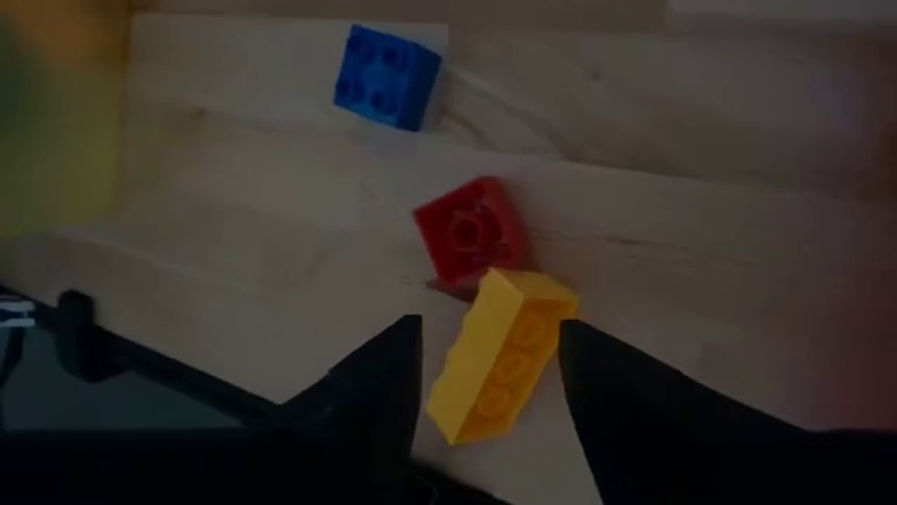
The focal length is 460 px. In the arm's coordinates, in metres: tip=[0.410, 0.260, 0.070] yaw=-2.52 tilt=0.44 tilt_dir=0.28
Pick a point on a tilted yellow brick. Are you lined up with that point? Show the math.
Tilted yellow brick: pixel (498, 355)
Going straight down, the gripper lands at: (559, 264)
Error right in the picture ≈ -0.012 m
Error up in the picture ≈ -0.026 m
Picture right, in the arm's axes = (cos(yaw), sin(yaw)) = (cos(-2.52), sin(-2.52)) = (-0.813, -0.582)
Picture up, in the arm's axes = (-sin(yaw), cos(yaw)) = (0.582, -0.813)
Move = error right × picture right + error up × picture up = -0.012 × (-0.813, -0.582) + (-0.026) × (0.582, -0.813) = (-0.005, 0.028) m
Goal = tip + move = (0.410, 0.260) + (-0.005, 0.028) = (0.405, 0.288) m
Length of the move = √((-0.005)² + 0.028²) = 0.028 m
Lined up (within 0.02 m)? 0.028 ≥ 0.02, so no
